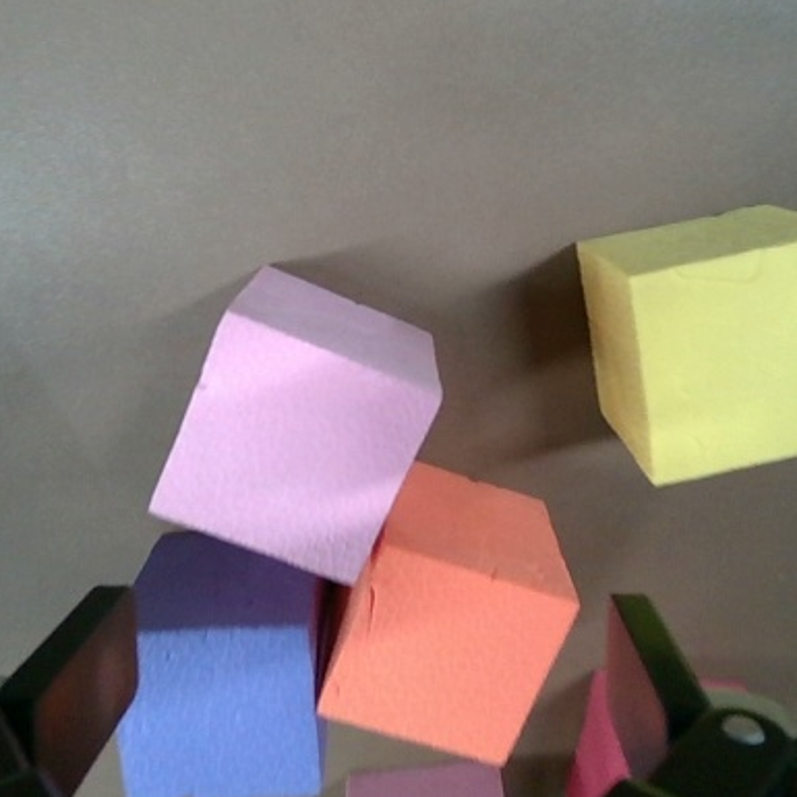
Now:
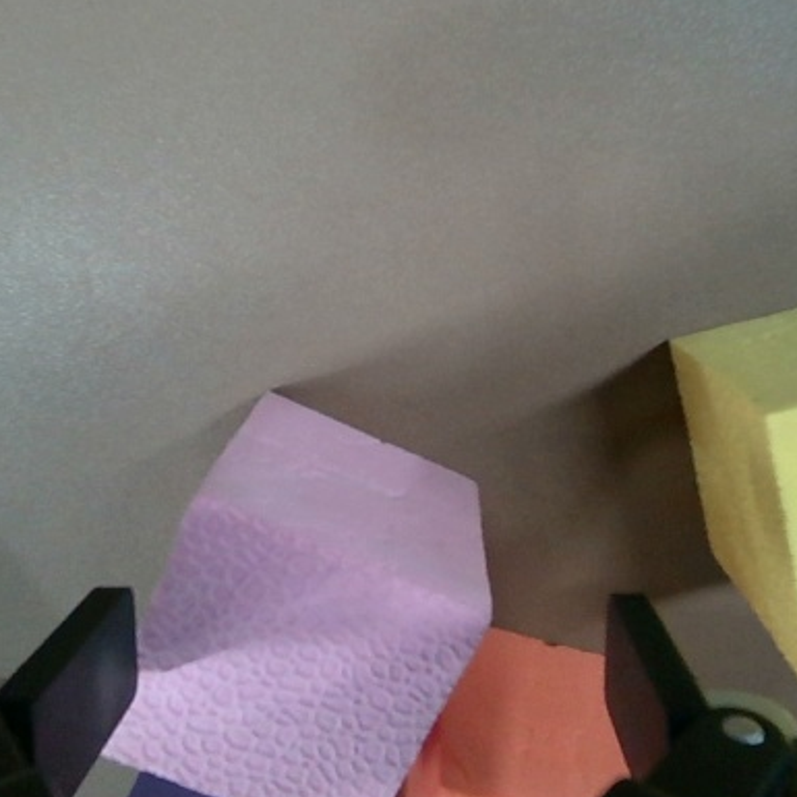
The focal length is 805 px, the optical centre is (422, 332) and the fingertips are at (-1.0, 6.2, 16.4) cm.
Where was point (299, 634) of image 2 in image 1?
[302, 414]
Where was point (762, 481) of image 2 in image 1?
[627, 330]
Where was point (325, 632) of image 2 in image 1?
[321, 412]
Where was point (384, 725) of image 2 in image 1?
[366, 481]
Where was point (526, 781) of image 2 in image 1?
[449, 549]
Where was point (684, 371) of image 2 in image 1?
[585, 265]
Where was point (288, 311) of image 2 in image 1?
[284, 202]
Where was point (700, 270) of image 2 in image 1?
[603, 191]
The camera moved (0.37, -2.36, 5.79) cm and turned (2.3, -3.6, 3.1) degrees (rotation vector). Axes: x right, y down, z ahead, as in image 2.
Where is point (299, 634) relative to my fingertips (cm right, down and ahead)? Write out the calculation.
Match in image 1: (302, 414)
Lens distortion: small
Corrected for the turn = (302, 414) rotated by (-2.3, 3.6, -3.1) degrees = (358, 451)
Shift in y = 451 − 634 = -183 px
Pixels from centre = 451 − 332 = 119 px
Depth = (focal length × move down − pixels from centre × move ahead) / shift = (805 × (-2.36) − 119 × 5.79) / (-183) = (-1899.8 − 689.01) / (-183) = -2588.81 / (-183) = 14.1 cm
Right of the camera = (x − centre x) × depth / focal length = (299 − 422) × 14.1 / 805 = -2.2 cm
Down from the camera = (y − centre y) × depth / focal length = (634 − 332) × 14.1 / 805 = 5.3 cm
Offset = (right, down, depth) − fingertips = (-2.2, 5.3, 14.1) − (-1.0, 6.2, 16.4) = (-1.2, -0.9, -2.3) cm
Would the fingertips close on that exact spot? maybe
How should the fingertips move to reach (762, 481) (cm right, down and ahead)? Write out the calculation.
Match in image 1: (627, 330)
Lens distortion: small
Corrected for the turn = (627, 330) rotated by (-2.3, 3.6, -3.1) degrees = (682, 350)
Shift in y = 350 − 481 = -131 px
Pixels from centre = 350 − 332 = 18 px
Depth = (focal length × move down − pixels from centre × move ahead) / shift = (805 × (-2.36) − 18 × 5.79) / (-131) = (-1899.8 − 104.22) / (-131) = -2004.02 / (-131) = 15.3 cm
Right of the camera = (x − centre x) × depth / focal length = (762 − 422) × 15.3 / 805 = 6.5 cm
Down from the camera = (y − centre y) × depth / focal length = (481 − 332) × 15.3 / 805 = 2.8 cm
Offset = (right, down, depth) − fingertips = (6.5, 2.8, 15.3) − (-1.0, 6.2, 16.4) = (7.5, -3.4, -1.1) cm
Would the fingertips close on that exact spot? no
